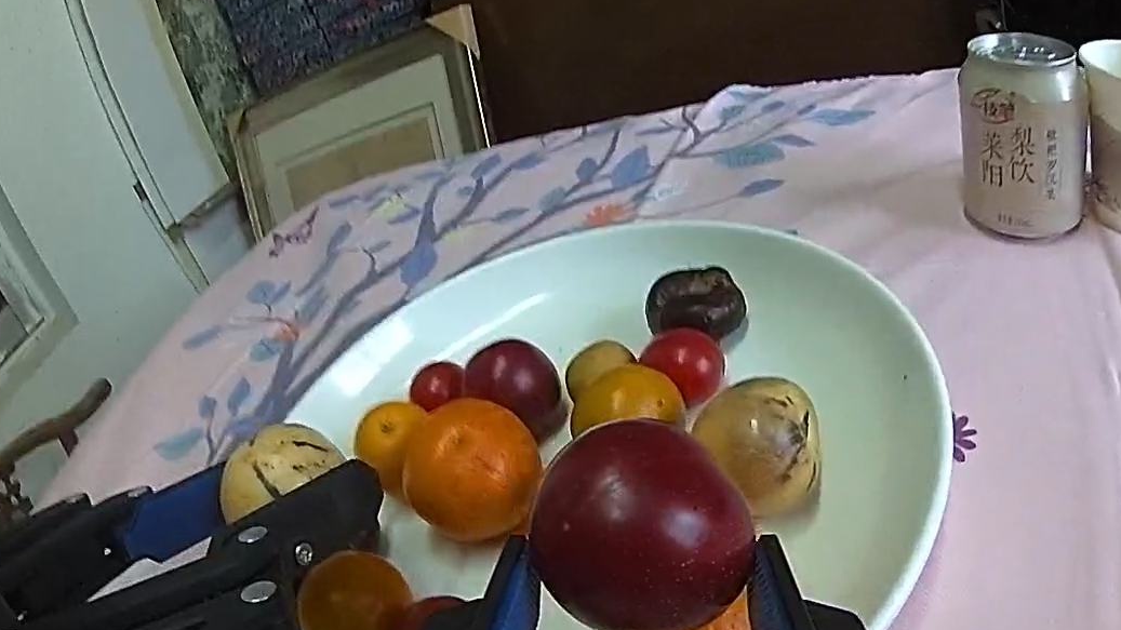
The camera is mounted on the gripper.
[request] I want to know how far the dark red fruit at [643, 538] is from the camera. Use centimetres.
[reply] around 10.5 centimetres
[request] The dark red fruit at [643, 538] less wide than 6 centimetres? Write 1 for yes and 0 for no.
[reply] 1
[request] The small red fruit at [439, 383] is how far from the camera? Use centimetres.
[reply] around 25.3 centimetres
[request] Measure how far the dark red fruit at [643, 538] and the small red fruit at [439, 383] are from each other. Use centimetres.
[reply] around 17.0 centimetres
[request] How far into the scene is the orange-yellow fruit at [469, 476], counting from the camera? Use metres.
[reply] around 0.198 metres
